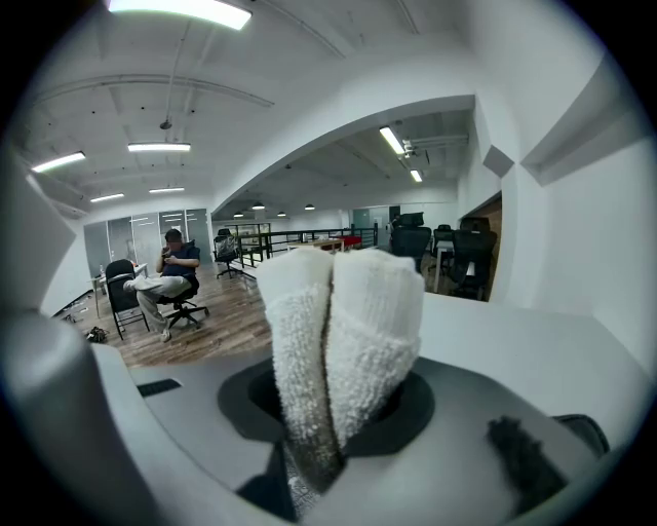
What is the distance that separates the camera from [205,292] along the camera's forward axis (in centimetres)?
256.0

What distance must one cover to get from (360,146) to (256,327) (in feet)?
16.163

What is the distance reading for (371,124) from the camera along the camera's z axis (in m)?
1.283

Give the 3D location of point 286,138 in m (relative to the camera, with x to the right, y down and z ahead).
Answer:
(-0.666, -1.931, 1.903)

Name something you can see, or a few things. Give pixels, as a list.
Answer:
- cloth (344, 339)
- seated person (169, 272)

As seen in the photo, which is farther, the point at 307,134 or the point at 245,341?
the point at 307,134

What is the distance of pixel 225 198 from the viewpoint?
3.945 m

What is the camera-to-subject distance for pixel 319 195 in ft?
17.686

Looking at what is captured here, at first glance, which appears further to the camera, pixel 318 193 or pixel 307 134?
pixel 318 193

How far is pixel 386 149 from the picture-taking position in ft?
12.435

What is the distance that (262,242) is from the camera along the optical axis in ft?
11.123

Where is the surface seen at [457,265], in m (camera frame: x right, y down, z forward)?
(1.556, 0.000, 1.590)

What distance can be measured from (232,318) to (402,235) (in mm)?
2327

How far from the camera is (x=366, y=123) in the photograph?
127.0cm

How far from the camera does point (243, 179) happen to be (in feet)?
9.737

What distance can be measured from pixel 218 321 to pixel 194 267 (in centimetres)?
74.8

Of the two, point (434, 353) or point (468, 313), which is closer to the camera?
point (434, 353)

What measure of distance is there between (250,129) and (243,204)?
3558 mm
